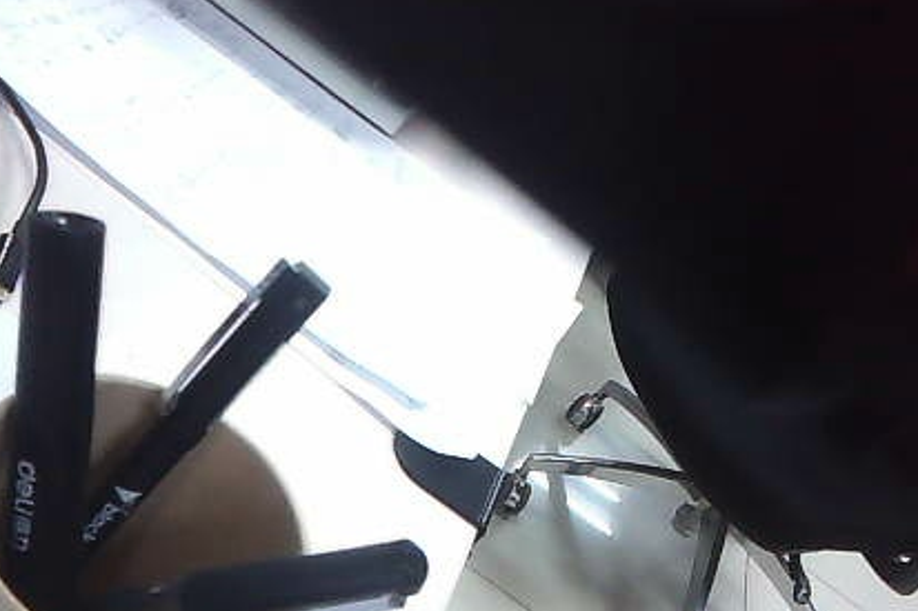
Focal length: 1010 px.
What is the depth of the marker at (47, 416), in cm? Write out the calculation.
Real span ≈ 1.5 cm
Edge pixels: (12, 414), (91, 420)
Span in the image = sqrt((91 - 12)^2 + (420 - 414)^2) = 79 px
Depth = focal length * real span / span in the image = 1010 * 1.5 / 79 = 19.2 cm
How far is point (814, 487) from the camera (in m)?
1.27
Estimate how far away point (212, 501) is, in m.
0.24
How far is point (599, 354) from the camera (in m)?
2.14
